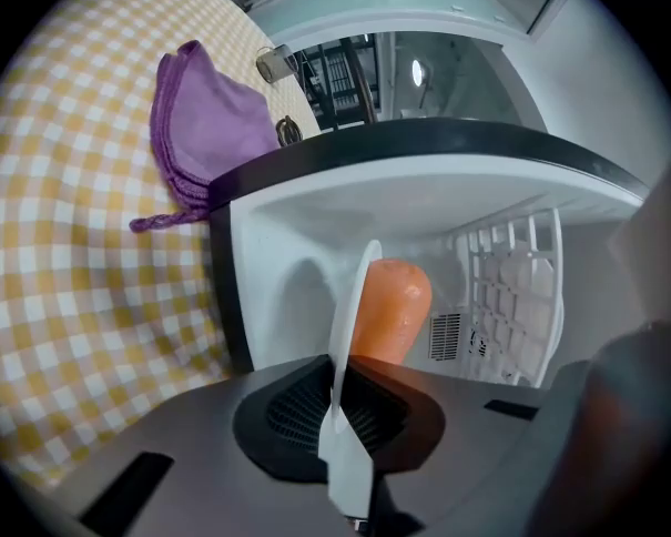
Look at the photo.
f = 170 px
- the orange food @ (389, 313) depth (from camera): 3.8 inches
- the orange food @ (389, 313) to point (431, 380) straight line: 1.7 inches
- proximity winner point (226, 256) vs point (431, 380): Point (431, 380)
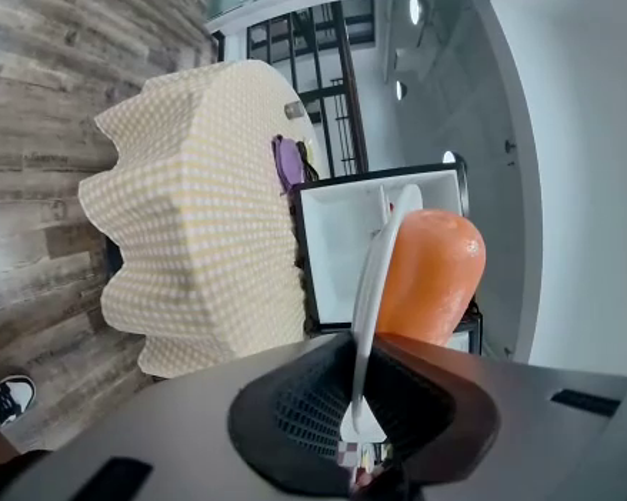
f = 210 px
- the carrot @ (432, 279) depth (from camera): 3.6 inches
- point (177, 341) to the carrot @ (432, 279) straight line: 16.9 inches
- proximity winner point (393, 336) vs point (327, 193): Point (393, 336)
